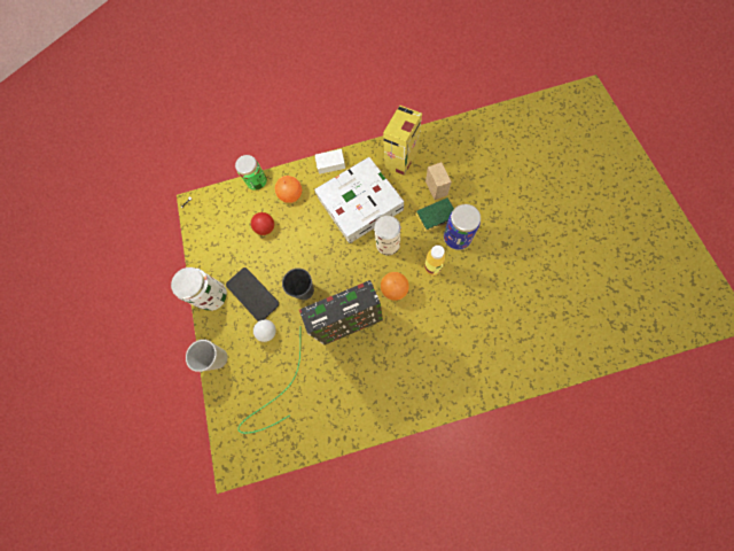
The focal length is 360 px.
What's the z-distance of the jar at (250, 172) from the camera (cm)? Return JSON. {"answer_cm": 104}
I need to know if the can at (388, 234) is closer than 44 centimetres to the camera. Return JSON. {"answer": false}
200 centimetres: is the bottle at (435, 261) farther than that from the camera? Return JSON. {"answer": false}
